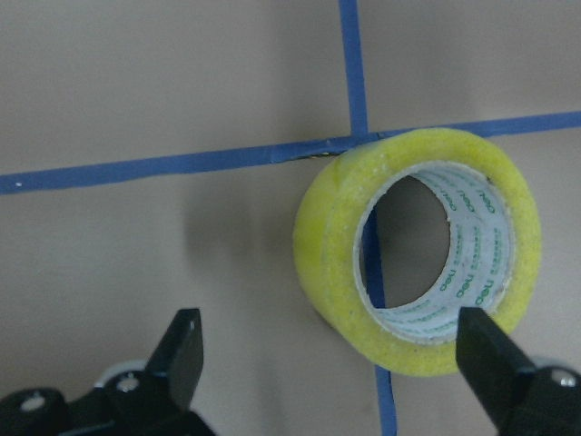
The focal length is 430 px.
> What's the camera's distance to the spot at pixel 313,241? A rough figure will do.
The camera is 18 cm from the spot at pixel 313,241.
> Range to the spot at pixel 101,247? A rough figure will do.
20 cm, roughly.
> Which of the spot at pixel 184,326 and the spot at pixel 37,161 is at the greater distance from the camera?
The spot at pixel 37,161 sits farther back.
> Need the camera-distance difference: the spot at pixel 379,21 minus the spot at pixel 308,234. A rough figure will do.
by 4 cm
